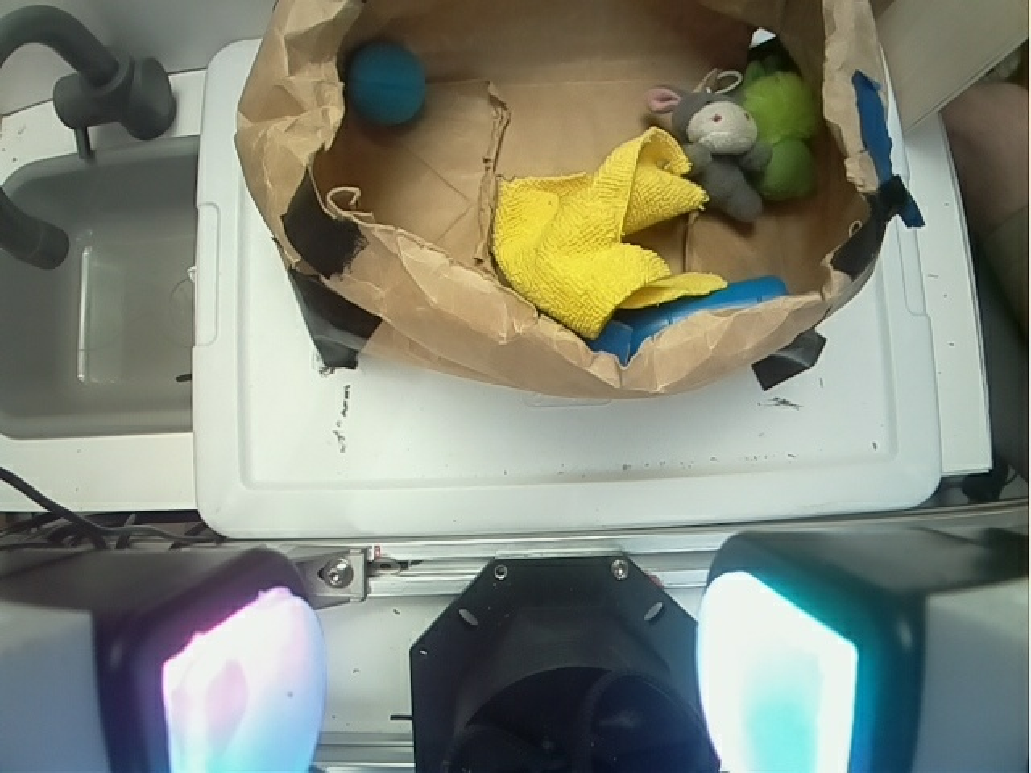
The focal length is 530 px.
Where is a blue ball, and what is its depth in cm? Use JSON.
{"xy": [384, 81], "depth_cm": 26.1}
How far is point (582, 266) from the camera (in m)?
0.22
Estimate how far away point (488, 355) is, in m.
0.17
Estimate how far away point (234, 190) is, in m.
0.30
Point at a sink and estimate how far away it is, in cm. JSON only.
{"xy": [95, 306], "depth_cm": 38.3}
